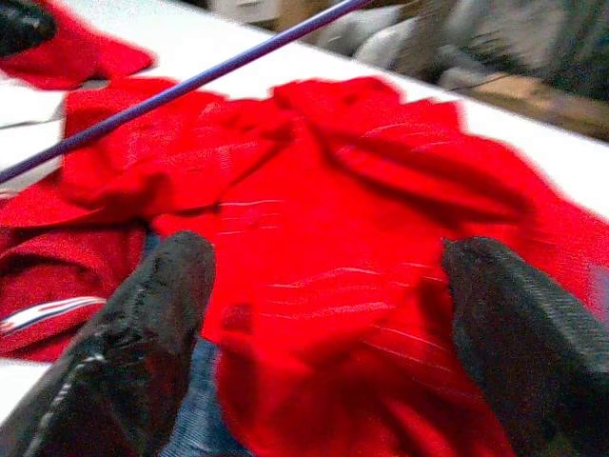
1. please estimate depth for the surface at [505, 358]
Approx. 7.2 cm
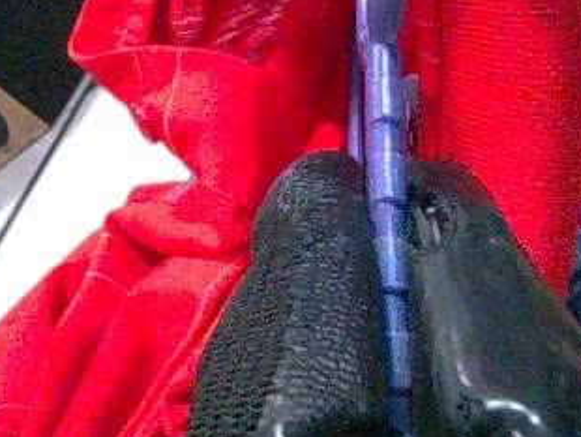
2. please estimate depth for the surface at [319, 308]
Approx. 6.5 cm
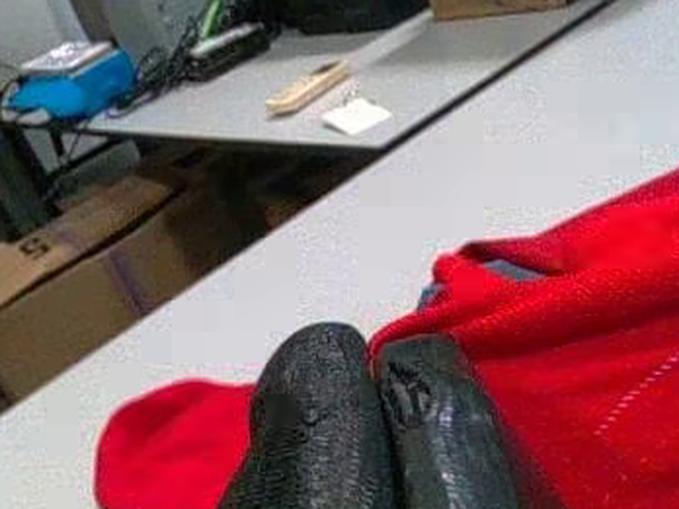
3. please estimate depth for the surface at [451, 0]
Approx. 106.4 cm
